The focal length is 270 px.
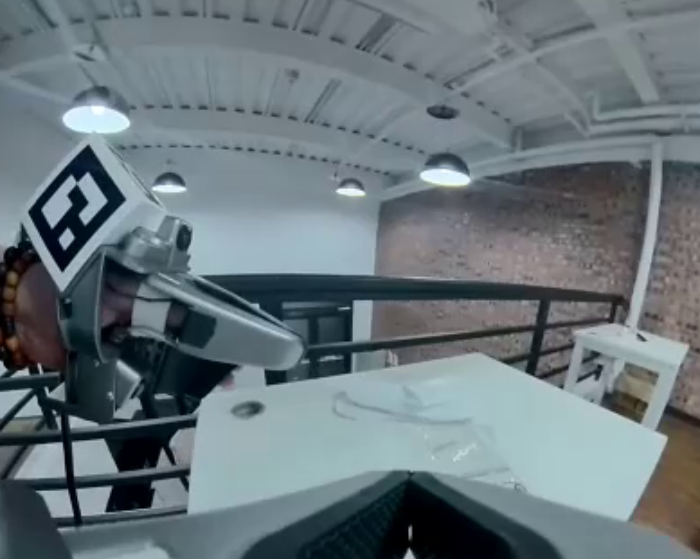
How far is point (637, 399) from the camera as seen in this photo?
4.348 feet

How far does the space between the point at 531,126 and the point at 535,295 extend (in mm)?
2908

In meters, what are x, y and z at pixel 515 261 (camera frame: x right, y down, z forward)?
(2.050, -0.298, 3.047)

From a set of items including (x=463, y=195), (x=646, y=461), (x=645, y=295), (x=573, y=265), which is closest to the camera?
(x=646, y=461)

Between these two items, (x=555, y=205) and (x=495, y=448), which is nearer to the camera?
(x=495, y=448)

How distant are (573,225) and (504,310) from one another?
4.432ft

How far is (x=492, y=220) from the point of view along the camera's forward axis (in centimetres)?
345.7

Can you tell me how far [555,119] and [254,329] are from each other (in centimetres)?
382.5

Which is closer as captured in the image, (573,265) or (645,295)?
(645,295)

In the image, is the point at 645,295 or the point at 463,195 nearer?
the point at 645,295

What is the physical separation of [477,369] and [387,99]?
3380 mm

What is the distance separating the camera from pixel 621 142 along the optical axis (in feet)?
5.691

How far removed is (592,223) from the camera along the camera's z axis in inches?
85.08

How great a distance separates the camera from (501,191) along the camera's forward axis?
3340 millimetres

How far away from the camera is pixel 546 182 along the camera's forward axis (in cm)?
271.0

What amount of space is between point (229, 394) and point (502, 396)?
59.8cm

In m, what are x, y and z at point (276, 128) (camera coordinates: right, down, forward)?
(-1.053, -2.074, 3.698)

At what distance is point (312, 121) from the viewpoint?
3.823 m

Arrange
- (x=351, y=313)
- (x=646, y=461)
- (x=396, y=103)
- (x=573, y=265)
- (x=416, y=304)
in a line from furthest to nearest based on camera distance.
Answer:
1. (x=351, y=313)
2. (x=416, y=304)
3. (x=396, y=103)
4. (x=573, y=265)
5. (x=646, y=461)

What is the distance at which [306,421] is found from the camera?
0.436 metres

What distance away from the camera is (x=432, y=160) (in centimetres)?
244.1

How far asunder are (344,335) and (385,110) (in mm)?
4404

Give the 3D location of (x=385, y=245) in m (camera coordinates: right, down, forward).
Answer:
(0.780, -0.770, 6.094)
